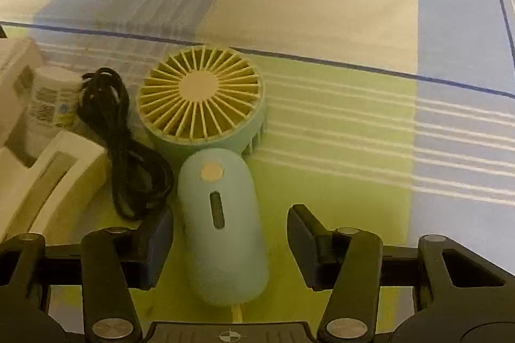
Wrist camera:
Q: How wide does the small fan measure? Tell me briefly.
A: The real width of the small fan is roughly 6.2 cm.
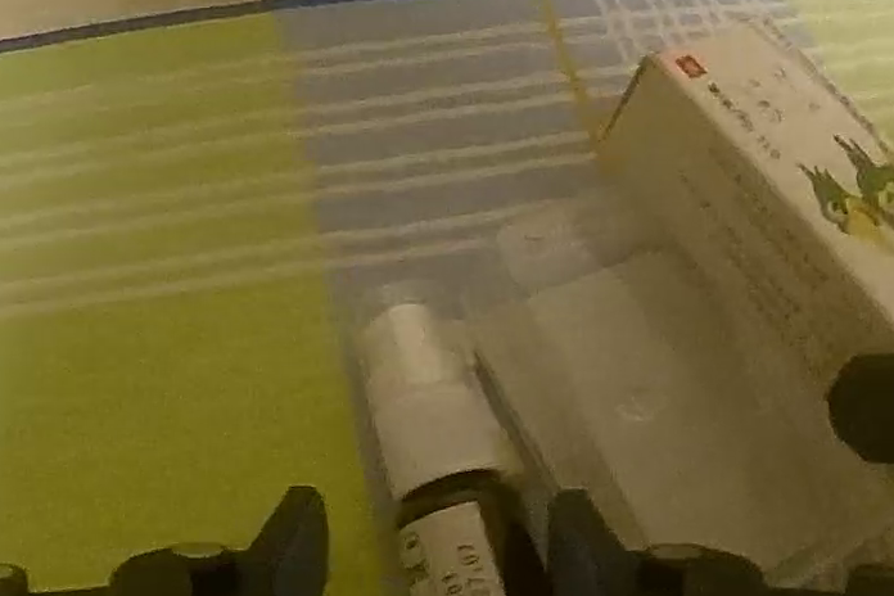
Q: How wide does the white cap measure? Tell me briefly.
A: The real width of the white cap is roughly 2.1 cm.
